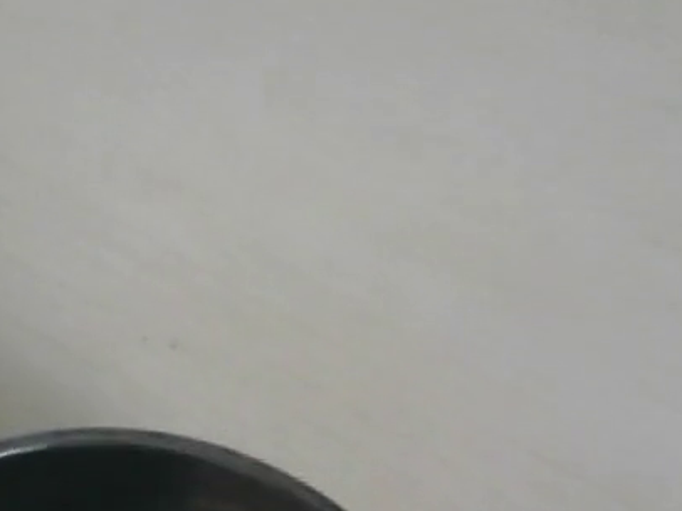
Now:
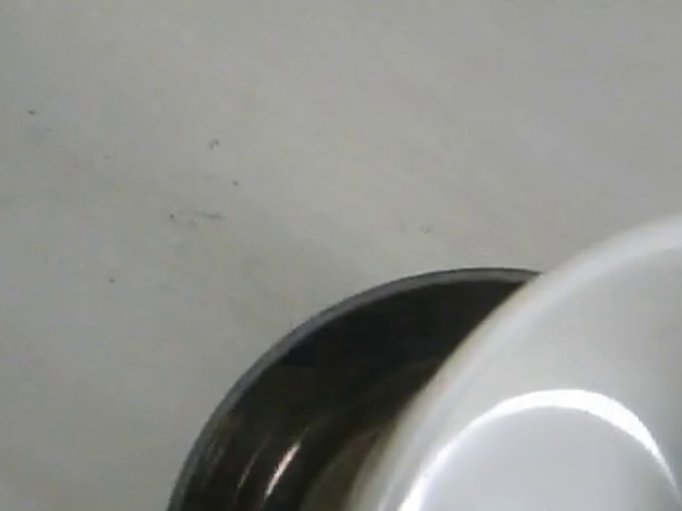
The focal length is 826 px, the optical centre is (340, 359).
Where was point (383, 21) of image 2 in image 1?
[137, 106]
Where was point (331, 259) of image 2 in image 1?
[59, 387]
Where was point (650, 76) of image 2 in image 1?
[436, 150]
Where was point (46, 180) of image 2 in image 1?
out of view
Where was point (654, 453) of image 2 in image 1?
out of view
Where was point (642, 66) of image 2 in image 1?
[427, 139]
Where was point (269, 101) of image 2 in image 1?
[1, 205]
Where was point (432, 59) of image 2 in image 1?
[190, 146]
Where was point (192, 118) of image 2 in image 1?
out of view
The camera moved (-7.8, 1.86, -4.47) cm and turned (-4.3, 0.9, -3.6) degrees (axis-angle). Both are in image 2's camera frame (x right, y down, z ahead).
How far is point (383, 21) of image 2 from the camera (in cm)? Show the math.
Match in image 1: (137, 106)
Lens distortion: small
Corrected for the turn = (137, 106) rotated by (4.3, -0.9, 3.6) degrees = (136, 22)
Disparity in x = 136 − 383 = -247 px
Pixels from centre = 136 − 340 = -204 px
Depth = (focal length × move right − pixels from centre × move ahead) ÷ disparity = (826 × (-7.8) − (-204) × (-4.47)) ÷ (-247) = (-6442.8 − 911.88) ÷ (-247) = -7354.68 ÷ (-247) = 29.8 cm
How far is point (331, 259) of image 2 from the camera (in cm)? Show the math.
Match in image 1: (59, 387)
Lens distortion: small
Corrected for the turn = (59, 387) rotated by (4.3, -0.9, 3.6) degrees = (45, 307)
Disparity in x = 45 − 331 = -286 px
Pixels from centre = 45 − 340 = -295 px
Depth = (focal length × move right − pixels from centre × move ahead) ÷ disparity = (826 × (-7.8) − (-295) × (-4.47)) ÷ (-286) = (-6442.8 − 1318.65) ÷ (-286) = -7761.45 ÷ (-286) = 27.1 cm
